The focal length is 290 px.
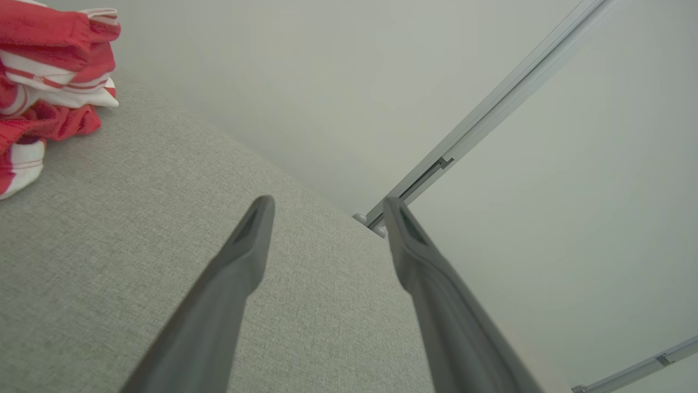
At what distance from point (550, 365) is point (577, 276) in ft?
1.247

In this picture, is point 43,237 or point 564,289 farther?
point 564,289

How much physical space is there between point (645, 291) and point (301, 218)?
1092 millimetres

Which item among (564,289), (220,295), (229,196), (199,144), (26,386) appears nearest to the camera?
(220,295)

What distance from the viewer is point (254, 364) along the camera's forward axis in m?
0.202

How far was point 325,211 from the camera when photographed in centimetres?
42.2

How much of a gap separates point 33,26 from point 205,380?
0.216 meters

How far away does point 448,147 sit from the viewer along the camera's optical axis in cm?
67.9

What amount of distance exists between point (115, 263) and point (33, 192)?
0.076m

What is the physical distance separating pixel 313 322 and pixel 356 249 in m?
0.150

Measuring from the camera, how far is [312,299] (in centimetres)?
27.7

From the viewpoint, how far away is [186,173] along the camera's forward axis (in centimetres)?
28.6

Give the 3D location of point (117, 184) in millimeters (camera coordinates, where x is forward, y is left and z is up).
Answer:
(226, 191, 10)

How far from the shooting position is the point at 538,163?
68.1 centimetres

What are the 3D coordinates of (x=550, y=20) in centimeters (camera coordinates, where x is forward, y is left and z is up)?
(54.1, -39.1, 34.0)

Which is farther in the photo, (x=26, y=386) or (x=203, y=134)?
(x=203, y=134)

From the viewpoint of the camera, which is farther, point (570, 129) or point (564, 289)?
point (564, 289)

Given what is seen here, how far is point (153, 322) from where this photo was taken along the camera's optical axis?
7.04 inches

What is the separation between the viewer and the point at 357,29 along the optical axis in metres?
0.562

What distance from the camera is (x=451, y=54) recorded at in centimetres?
57.8

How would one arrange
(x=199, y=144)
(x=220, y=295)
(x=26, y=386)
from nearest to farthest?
(x=220, y=295) < (x=26, y=386) < (x=199, y=144)

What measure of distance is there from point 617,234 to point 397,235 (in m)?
0.967

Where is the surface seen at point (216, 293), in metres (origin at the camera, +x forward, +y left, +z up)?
(0.067, 0.031, -0.023)
